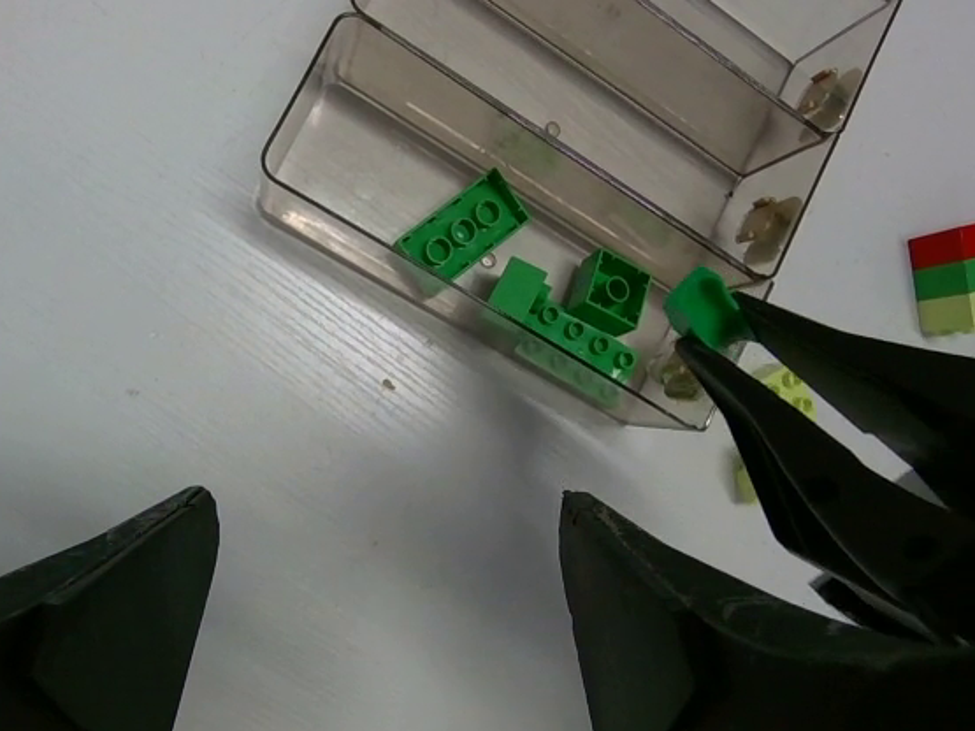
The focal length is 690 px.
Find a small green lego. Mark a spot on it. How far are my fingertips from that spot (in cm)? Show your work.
Where the fingertips would meet: at (385, 506), depth ≈ 14.9 cm
Small green lego: at (487, 211), depth ≈ 34.5 cm
Forward = object depth - fingertip depth = 34.5 - 14.9 = 19.6 cm
Right of the fingertips ≈ 4.4 cm
Down from the fingertips ≈ -12.5 cm
Distance = sqrt(forward^2 + right^2 + down^2) = sqrt(19.6^2 + 4.4^2 + (-12.5)^2) = 23.7 cm
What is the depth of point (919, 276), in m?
0.41
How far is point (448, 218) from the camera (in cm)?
34.0
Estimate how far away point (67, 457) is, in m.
0.31
